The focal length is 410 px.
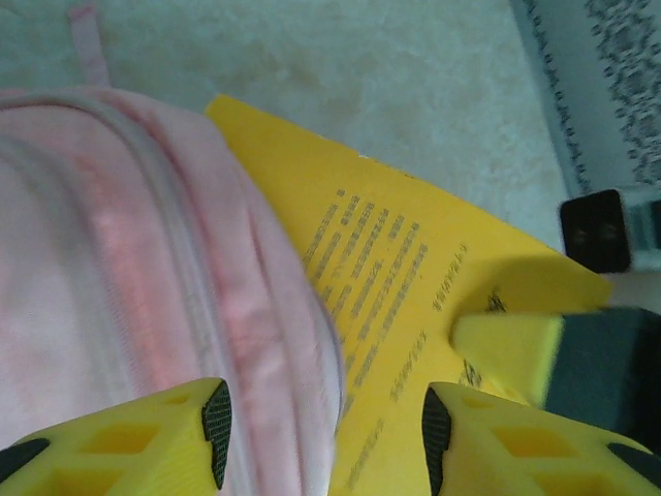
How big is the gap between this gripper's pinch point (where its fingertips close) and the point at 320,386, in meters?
0.06

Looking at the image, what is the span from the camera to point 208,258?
15.5cm

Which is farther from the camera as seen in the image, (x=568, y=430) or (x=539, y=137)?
(x=539, y=137)

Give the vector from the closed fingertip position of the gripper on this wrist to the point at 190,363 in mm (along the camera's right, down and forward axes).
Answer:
(-49, 6, 52)

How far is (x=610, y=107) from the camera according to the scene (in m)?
0.57

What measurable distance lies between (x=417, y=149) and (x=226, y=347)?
1.340ft

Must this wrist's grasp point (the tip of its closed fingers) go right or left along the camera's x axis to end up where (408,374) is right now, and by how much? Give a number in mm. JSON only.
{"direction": "right", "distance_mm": 34}

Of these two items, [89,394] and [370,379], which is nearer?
[89,394]

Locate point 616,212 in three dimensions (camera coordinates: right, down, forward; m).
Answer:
(0.138, -0.018, 0.190)

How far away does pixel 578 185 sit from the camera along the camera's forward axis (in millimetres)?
624

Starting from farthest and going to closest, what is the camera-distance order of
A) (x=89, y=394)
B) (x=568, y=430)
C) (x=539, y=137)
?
(x=539, y=137), (x=89, y=394), (x=568, y=430)

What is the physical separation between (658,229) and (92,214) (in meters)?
0.23

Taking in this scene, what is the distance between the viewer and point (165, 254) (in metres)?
0.15

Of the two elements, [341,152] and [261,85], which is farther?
[261,85]

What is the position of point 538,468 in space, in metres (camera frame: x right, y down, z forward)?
(0.031, 0.032, 0.059)

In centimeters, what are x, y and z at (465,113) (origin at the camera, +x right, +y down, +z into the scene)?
(18.3, -17.8, 52.2)

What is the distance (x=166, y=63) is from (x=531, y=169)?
0.47 m

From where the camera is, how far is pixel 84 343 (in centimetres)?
13.6

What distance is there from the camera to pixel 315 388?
0.490ft

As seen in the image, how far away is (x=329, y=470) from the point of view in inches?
5.91

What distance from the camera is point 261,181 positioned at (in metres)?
0.17

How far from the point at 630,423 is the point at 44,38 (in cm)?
50.1

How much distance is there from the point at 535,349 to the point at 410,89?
419 millimetres

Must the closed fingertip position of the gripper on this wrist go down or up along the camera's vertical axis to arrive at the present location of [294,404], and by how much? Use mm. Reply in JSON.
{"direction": "down", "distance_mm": 22}

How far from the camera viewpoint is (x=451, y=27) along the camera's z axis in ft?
1.72

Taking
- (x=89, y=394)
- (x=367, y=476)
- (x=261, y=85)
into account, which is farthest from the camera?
(x=261, y=85)
